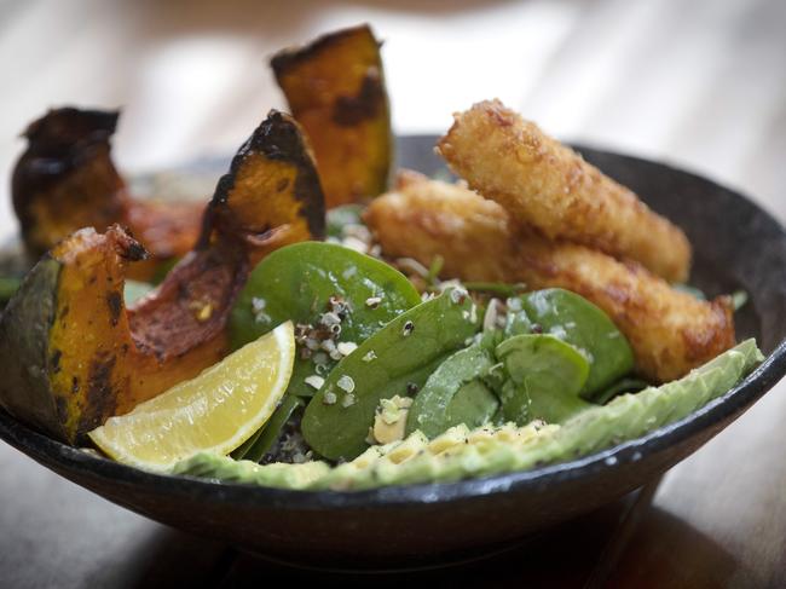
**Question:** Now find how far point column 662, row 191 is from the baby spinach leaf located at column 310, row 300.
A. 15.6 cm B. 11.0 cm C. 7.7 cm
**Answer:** A

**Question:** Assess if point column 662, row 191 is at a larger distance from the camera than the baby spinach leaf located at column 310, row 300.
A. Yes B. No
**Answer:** A

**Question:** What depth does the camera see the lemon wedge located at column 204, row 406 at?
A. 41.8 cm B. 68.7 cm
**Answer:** A

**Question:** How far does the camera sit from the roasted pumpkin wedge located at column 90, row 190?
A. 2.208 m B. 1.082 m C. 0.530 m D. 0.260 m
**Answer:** C

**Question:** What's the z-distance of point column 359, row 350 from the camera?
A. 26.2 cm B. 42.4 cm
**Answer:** B

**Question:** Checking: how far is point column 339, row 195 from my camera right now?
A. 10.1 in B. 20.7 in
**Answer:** B

